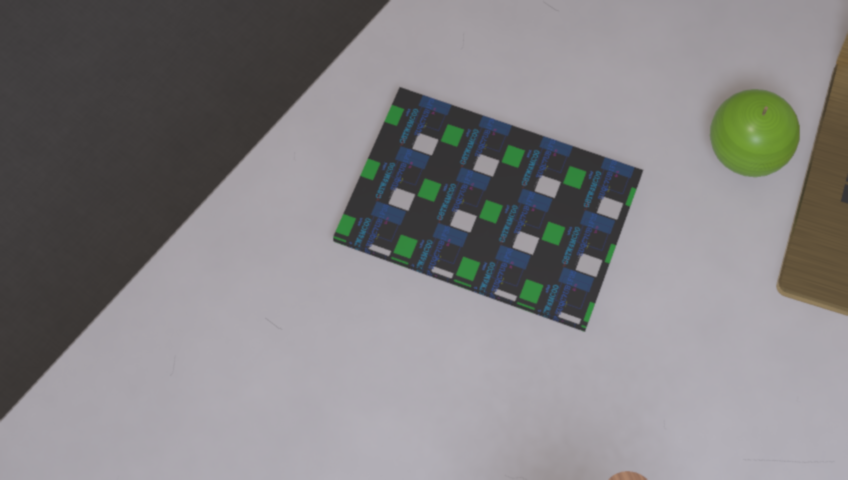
**Question:** Estimate how far from the lens pixel 795,128 is.
**Answer:** The depth is 117.0 cm.

**Question:** Do you think pixel 496,394 or pixel 202,114 is closer to the camera?
**Answer:** Pixel 496,394, it seems.

**Question:** Could you estimate how much farther pixel 184,3 is from the camera than the book @ 490,208?
**Answer:** Close to 81.5 cm.

